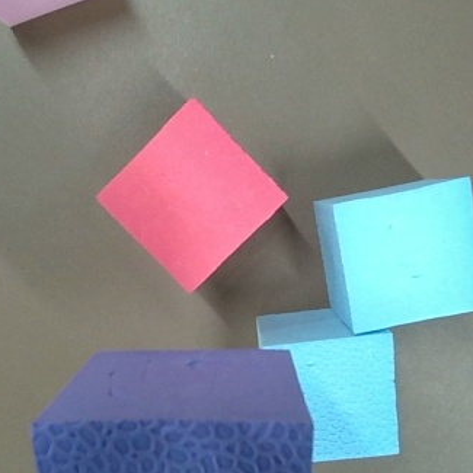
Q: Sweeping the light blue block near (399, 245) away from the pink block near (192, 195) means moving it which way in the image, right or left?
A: Right
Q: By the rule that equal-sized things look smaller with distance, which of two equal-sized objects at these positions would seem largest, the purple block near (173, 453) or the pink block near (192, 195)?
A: The purple block
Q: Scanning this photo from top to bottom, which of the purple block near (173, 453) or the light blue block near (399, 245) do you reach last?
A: The purple block
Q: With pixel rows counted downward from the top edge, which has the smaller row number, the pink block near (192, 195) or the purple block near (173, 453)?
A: The pink block
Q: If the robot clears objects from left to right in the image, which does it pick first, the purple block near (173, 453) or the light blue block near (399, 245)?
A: The purple block
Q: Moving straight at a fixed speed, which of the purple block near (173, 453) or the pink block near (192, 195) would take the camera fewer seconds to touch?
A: The purple block
